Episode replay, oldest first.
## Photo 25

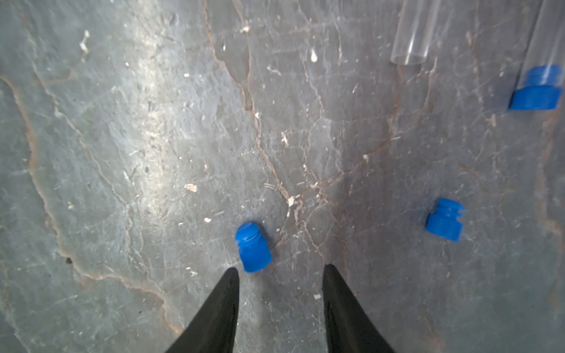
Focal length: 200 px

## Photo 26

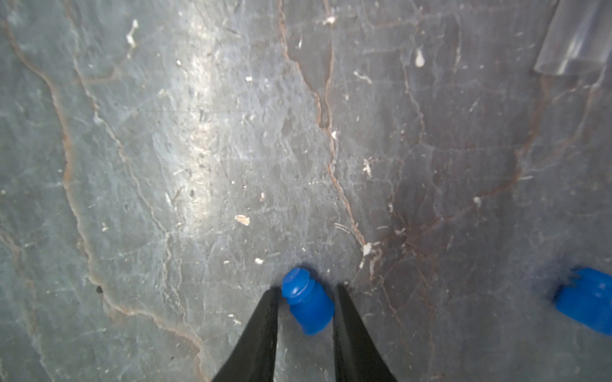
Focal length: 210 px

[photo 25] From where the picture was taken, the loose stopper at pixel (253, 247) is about 10.8cm away.
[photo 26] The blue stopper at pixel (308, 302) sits 8.7cm from the camera.
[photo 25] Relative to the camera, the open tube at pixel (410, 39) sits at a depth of 10.0cm.
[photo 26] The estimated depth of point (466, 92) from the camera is 7.9cm.
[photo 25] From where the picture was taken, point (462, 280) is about 13.9cm away.
